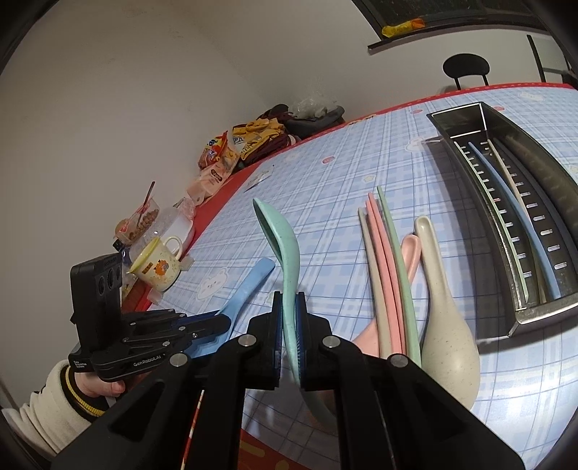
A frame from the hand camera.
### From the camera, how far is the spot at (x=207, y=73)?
93.0 cm

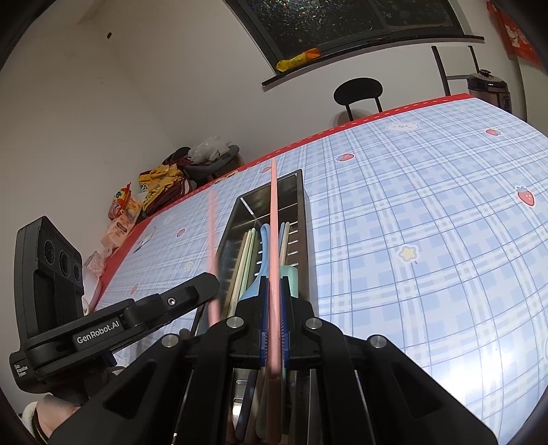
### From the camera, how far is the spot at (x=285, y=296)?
10.1 cm

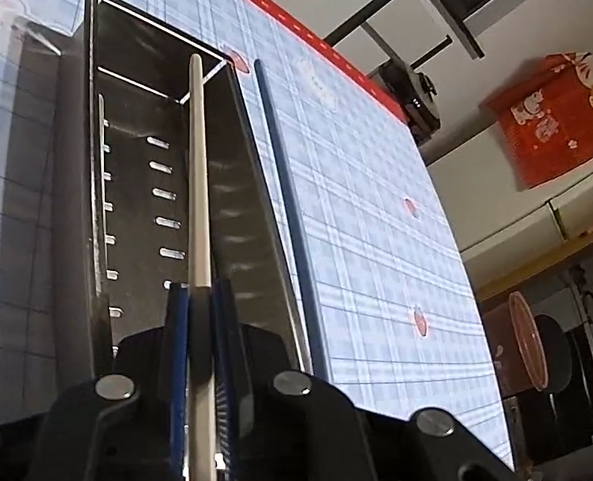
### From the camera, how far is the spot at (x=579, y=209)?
160.6 cm

